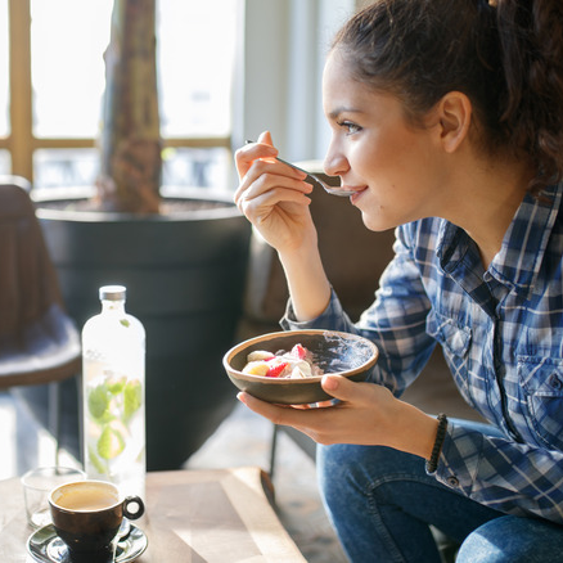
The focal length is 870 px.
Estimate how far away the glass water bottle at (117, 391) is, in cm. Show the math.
Opposite edges: (120, 285), (120, 491)
True span: about 31.0 cm
Apparent span = 491 - 285 = 206 px
Distance from the camera = focal length * true span / apparent span = 870 * 31.0 / 206 = 130.9 cm
